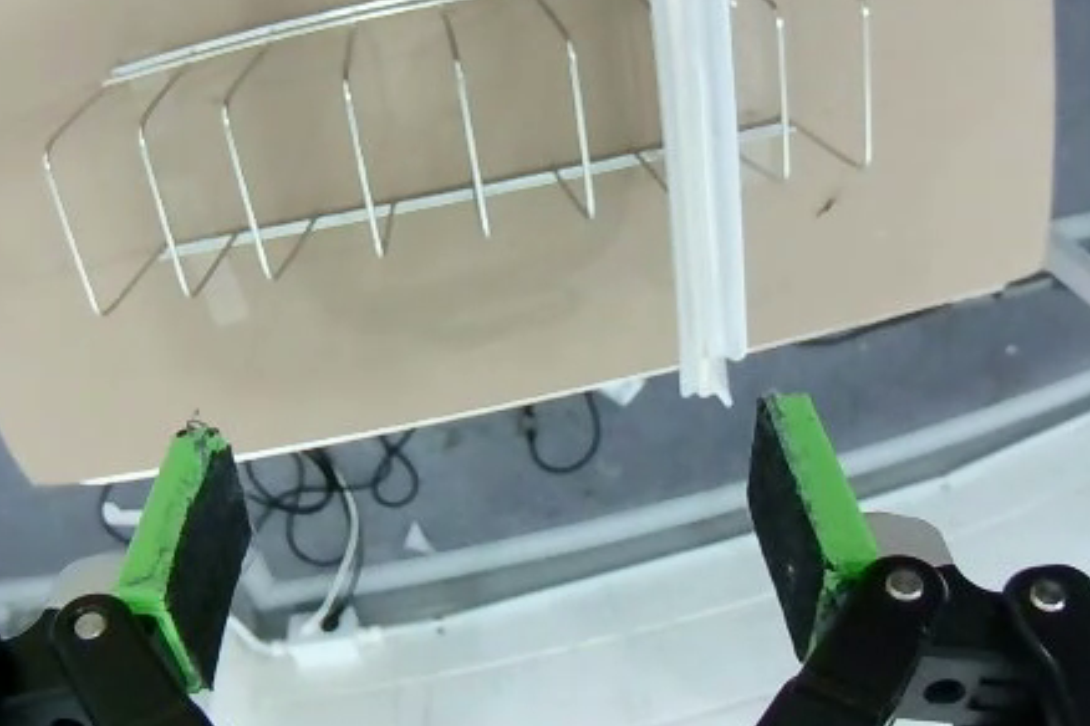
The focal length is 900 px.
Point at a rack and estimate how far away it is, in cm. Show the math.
Location: (377, 212)
Endpoints: (332, 10), (380, 256)
Apparent size = sqrt((380 - 332)^2 + (256 - 10)^2) = 251 px
True size: about 11.4 cm
Distance from the camera = focal length * true size / apparent size = 900 * 11.4 / 251 = 40.9 cm
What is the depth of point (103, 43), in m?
0.371
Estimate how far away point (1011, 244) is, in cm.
45.0
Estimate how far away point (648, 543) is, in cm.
166.2
